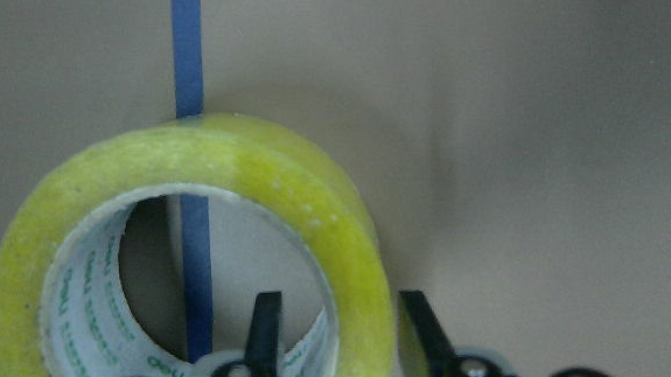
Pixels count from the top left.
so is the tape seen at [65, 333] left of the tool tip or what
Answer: Yes
